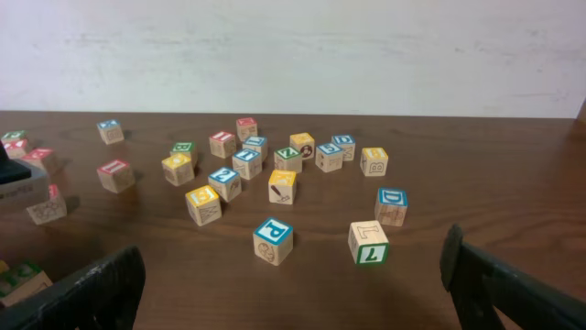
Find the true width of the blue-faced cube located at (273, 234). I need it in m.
Looks like 0.042 metres.
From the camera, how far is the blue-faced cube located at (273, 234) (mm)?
Somewhere near 288 millimetres.
